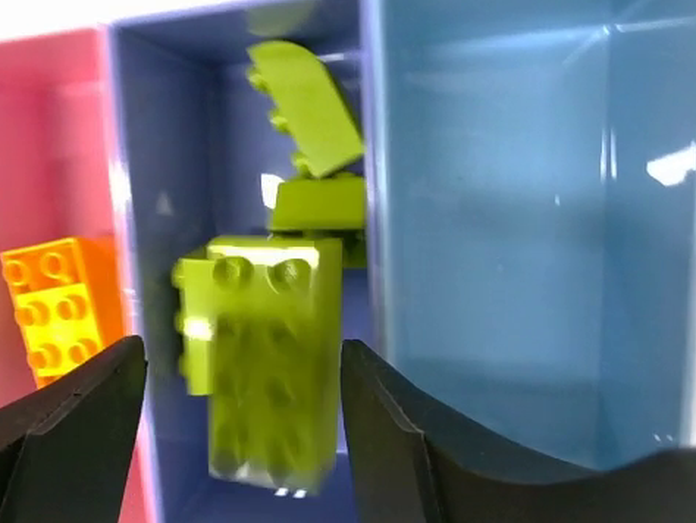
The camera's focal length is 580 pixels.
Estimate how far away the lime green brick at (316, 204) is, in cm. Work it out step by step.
Real size ≈ 1.7 cm
Endpoints: (316, 180), (317, 230)
Apparent size = √((317 − 316)² + (230 − 180)²) = 50 px
Depth = focal length × real size ÷ apparent size = 580 × 1.7 ÷ 50 = 19.7 cm
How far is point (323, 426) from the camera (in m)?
0.168
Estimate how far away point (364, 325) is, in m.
0.222
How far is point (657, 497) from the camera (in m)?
0.035
